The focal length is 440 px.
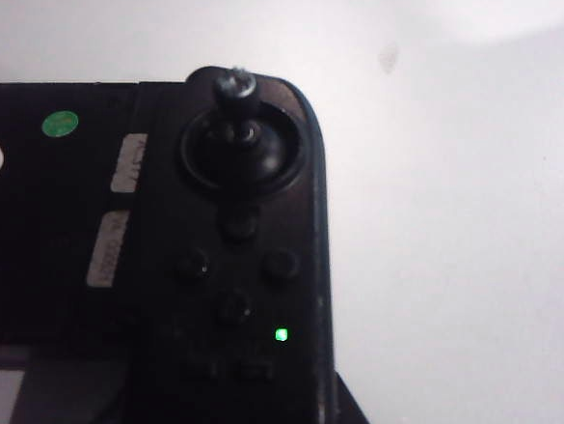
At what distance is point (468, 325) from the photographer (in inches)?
4.84

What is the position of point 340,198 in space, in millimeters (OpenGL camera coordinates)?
(19, 4, -145)

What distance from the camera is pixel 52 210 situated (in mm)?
109

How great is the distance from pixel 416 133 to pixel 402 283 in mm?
58

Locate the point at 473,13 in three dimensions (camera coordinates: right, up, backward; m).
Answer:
(0.084, 0.087, -0.192)

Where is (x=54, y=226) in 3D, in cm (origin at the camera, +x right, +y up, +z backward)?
(-5.5, -0.3, -10.6)

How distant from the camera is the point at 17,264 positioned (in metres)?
0.101

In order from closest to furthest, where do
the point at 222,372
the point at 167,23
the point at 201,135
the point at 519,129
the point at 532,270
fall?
the point at 222,372 → the point at 201,135 → the point at 532,270 → the point at 519,129 → the point at 167,23

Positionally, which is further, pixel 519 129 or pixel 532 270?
pixel 519 129

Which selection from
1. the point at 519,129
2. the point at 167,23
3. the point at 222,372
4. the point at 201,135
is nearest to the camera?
the point at 222,372

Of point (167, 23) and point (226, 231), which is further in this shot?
point (167, 23)

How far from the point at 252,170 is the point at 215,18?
0.403 ft

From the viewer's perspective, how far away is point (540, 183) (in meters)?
0.147

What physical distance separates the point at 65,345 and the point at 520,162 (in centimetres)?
14.7

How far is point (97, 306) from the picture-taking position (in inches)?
3.75

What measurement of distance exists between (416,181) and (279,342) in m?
0.088

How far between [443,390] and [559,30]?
0.161 meters

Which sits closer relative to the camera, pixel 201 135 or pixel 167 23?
pixel 201 135

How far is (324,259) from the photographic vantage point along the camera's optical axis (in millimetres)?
90

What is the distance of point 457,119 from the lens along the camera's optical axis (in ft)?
0.529

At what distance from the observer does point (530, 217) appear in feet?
0.459

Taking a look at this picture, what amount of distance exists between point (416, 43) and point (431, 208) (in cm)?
8.0

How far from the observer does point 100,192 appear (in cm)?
11.1
